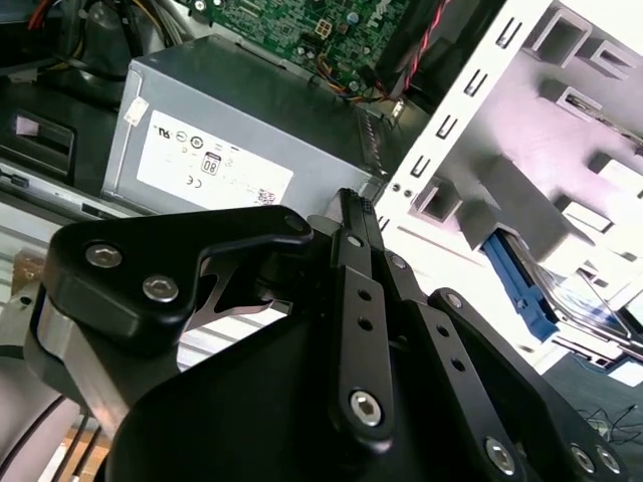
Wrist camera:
what is distance of the surface at (179,317) to the camera
(in cm) Return JSON. -> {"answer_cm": 7.1}
Range to the surface at (26,266), in cm? Return JSON. -> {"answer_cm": 44.1}
Can you tell how far the surface at (314,96) is from the camera, in cm? Return JSON. -> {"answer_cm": 30.2}
For this image, determine the depth of the surface at (212,121). (in cm) Return JSON. -> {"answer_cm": 20.1}
